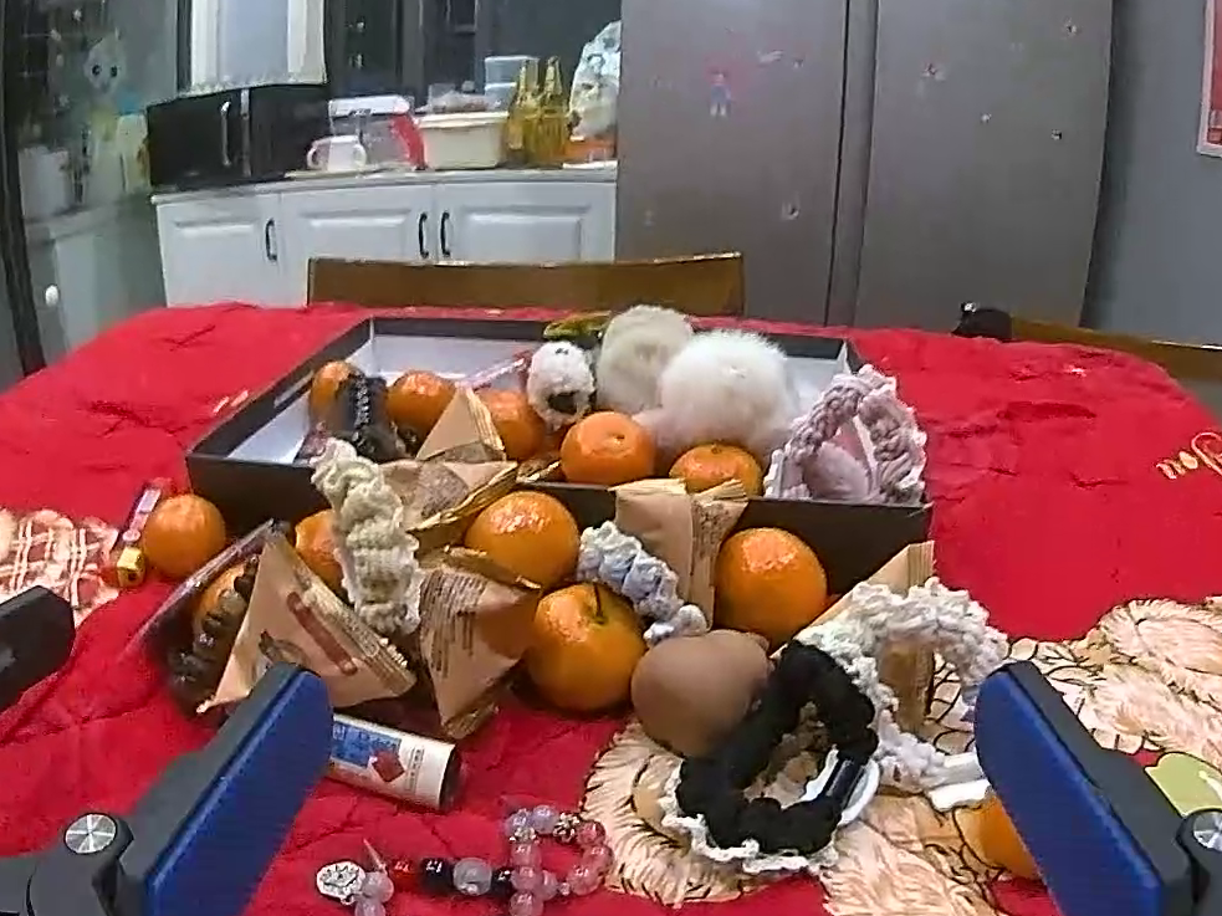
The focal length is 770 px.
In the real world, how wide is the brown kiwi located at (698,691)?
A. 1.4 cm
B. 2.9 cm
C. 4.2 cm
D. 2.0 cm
C. 4.2 cm
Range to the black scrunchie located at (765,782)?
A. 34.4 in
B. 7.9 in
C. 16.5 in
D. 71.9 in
B. 7.9 in
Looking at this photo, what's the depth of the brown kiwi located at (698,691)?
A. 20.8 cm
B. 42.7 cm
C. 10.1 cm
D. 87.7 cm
A. 20.8 cm
